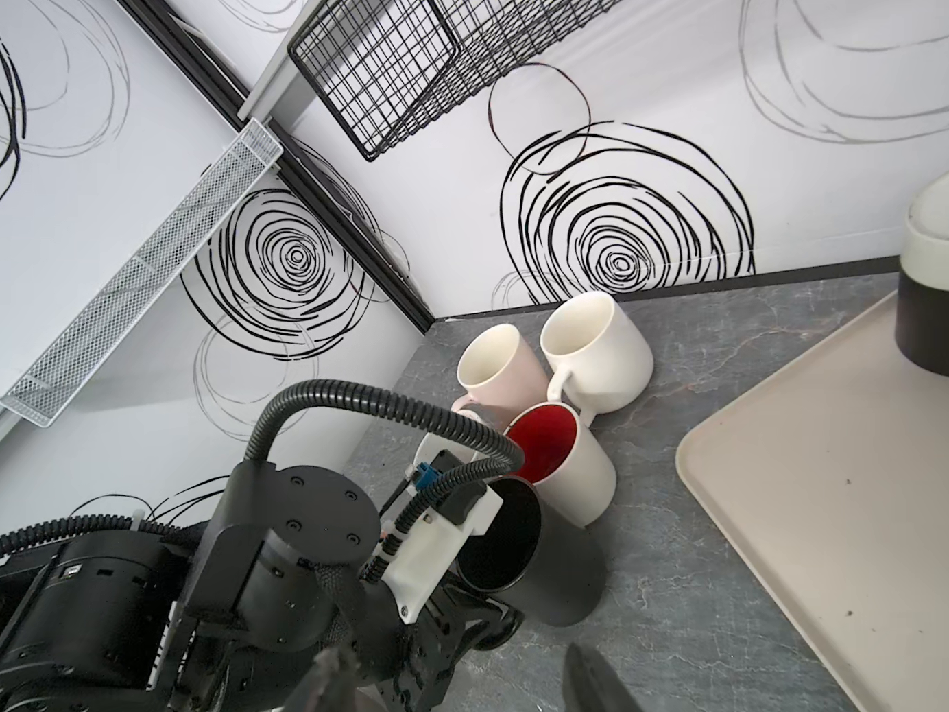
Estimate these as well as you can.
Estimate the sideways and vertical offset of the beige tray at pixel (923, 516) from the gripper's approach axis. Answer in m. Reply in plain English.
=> To center the beige tray at pixel (923, 516) on the tool axis, the gripper moves 0.284 metres right and 0.092 metres down.
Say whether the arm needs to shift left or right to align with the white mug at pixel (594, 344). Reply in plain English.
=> In this image, the white mug at pixel (594, 344) sits on the gripper's right.
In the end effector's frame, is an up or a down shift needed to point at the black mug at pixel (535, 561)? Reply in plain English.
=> In the gripper's frame, pointing straight at the black mug at pixel (535, 561) requires the gripper to move down.
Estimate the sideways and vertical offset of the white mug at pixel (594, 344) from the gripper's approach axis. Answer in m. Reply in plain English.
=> The in-plane displacement from the gripper axis to the white mug at pixel (594, 344) amounts to 0.130 metres right and 0.055 metres down.
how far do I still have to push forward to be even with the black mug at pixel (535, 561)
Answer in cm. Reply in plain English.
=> The fingertips would come level with the black mug at pixel (535, 561) after a forward move of 18.1 centimetres.
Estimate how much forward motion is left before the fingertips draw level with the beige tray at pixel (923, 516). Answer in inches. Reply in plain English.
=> Only counting the approach direction, the beige tray at pixel (923, 516) is forward of the fingertip plane by 6.1 inches.
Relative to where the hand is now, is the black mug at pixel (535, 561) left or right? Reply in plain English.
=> Relative to the gripper, the black mug at pixel (535, 561) is on the right.
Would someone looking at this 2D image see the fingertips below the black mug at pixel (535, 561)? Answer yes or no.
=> Yes.
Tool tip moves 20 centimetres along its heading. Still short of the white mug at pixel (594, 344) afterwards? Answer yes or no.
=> yes
